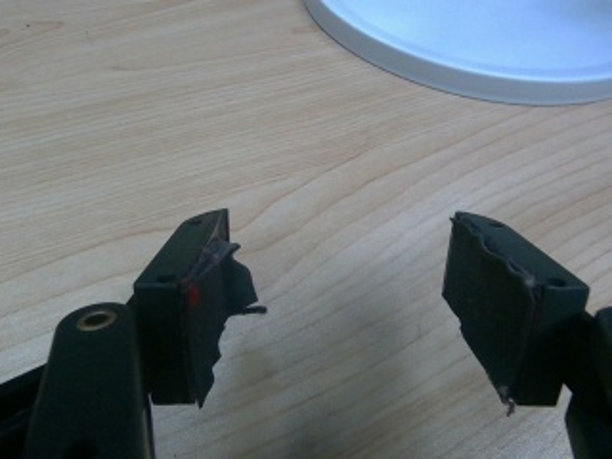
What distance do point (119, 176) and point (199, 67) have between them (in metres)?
0.072

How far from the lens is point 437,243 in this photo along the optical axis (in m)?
0.142

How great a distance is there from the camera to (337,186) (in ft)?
0.507

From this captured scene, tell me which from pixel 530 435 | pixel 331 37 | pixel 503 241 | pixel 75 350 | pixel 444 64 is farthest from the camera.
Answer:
pixel 331 37

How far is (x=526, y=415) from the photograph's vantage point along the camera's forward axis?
0.111 meters

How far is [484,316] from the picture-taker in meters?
0.082

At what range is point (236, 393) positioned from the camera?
0.365ft

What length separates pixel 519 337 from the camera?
0.072 metres

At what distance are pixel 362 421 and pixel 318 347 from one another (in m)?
0.023

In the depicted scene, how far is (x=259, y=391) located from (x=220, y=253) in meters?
0.049

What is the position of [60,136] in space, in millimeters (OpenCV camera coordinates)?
(-99, -37, 165)

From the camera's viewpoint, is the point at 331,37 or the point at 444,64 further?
the point at 331,37

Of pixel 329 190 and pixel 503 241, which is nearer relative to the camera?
pixel 503 241

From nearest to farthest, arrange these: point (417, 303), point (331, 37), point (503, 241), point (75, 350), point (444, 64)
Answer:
point (75, 350) → point (503, 241) → point (417, 303) → point (444, 64) → point (331, 37)

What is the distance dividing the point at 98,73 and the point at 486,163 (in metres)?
0.175

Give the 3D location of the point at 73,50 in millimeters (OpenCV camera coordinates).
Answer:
(-113, -87, 199)

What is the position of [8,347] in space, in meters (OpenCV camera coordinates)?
(-0.084, 0.033, 0.116)

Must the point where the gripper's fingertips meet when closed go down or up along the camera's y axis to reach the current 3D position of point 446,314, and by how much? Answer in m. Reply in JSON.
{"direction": "down", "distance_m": 0.018}

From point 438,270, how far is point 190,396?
0.092 meters

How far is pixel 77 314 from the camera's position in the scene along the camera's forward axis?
0.067 meters

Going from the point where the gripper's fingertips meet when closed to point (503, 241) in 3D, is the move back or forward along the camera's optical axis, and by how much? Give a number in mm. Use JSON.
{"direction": "back", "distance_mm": 33}

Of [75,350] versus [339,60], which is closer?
[75,350]

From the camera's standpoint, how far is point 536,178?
0.161 m

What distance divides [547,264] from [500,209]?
84 millimetres

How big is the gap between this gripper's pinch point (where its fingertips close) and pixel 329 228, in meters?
0.031

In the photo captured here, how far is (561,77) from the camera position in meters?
0.180

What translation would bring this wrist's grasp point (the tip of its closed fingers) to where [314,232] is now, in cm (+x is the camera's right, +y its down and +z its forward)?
(-0.6, -0.7, 2.9)
